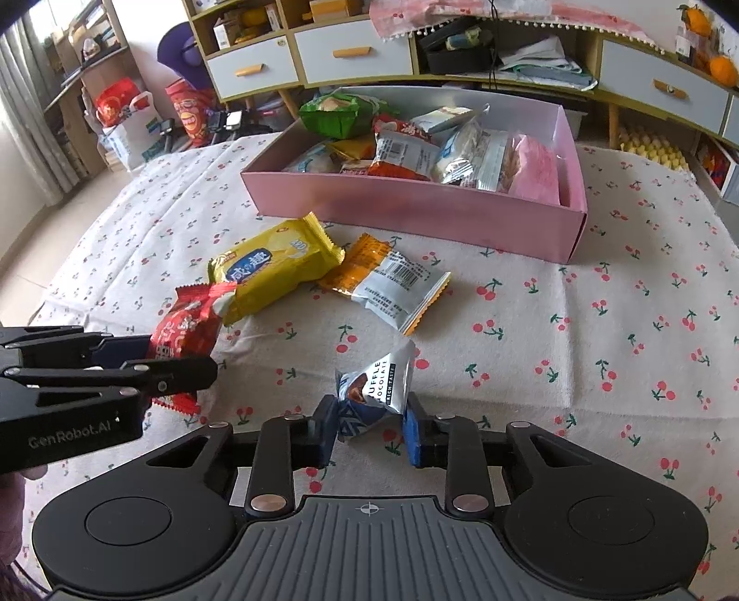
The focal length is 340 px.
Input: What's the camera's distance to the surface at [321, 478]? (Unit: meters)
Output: 0.152 meters
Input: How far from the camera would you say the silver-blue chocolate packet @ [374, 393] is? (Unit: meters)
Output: 0.125 meters
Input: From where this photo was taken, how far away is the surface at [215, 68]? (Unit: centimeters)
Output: 92.9 centimeters
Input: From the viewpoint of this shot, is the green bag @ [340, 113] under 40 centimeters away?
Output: Yep
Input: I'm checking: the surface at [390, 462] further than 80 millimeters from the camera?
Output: Yep
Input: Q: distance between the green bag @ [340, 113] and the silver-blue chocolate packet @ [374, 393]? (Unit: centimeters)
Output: 24.1 centimeters
